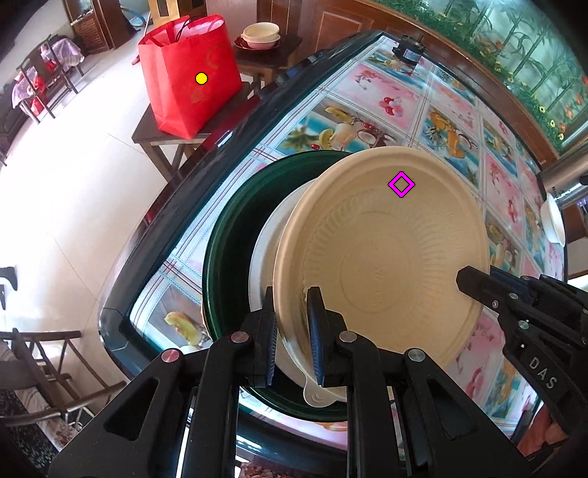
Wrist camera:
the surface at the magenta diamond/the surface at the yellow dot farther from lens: the surface at the yellow dot
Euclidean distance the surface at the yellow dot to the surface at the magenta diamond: 500 millimetres
